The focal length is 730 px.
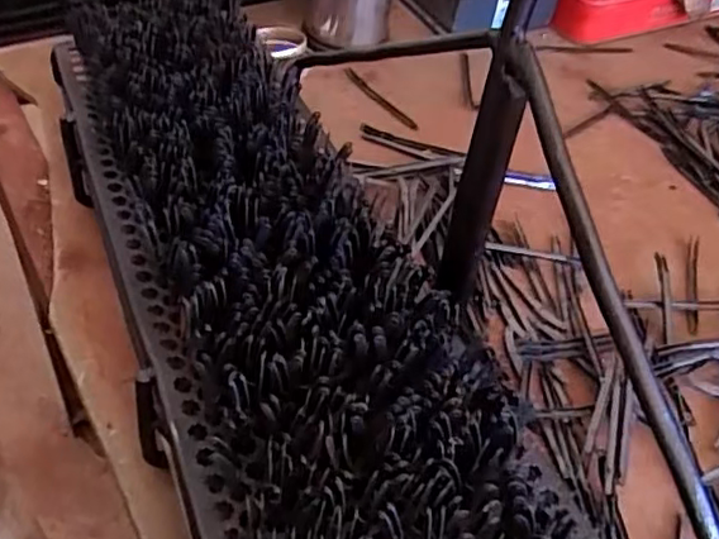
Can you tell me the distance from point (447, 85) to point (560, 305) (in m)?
0.259

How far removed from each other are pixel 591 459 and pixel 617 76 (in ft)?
1.404

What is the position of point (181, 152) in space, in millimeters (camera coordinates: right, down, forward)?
(-95, -63, 387)

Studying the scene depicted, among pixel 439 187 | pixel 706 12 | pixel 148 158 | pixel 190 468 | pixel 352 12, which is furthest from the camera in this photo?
pixel 706 12

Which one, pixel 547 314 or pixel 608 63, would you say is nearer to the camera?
pixel 547 314

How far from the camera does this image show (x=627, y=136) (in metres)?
0.646

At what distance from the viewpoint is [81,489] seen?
930 mm

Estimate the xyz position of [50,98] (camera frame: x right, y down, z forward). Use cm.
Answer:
(-25.2, -14.0, 58.0)

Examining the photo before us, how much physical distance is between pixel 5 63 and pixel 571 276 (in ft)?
1.590

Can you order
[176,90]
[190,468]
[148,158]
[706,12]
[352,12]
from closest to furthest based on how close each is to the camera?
[190,468] → [148,158] → [176,90] → [352,12] → [706,12]

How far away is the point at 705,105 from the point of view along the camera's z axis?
671mm

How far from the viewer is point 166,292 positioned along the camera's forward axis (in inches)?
14.51

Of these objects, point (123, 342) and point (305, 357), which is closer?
point (305, 357)

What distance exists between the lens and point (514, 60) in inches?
10.66

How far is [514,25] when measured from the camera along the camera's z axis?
265 mm

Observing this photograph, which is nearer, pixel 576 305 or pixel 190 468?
pixel 190 468

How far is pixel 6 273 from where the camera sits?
1137mm

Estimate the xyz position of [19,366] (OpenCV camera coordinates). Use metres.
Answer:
(-0.479, 0.133, 1.041)

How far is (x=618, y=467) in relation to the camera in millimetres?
418

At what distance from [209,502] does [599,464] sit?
0.227m

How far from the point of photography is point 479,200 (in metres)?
0.320

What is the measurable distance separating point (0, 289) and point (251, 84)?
850 mm

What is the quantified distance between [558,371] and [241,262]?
224 mm
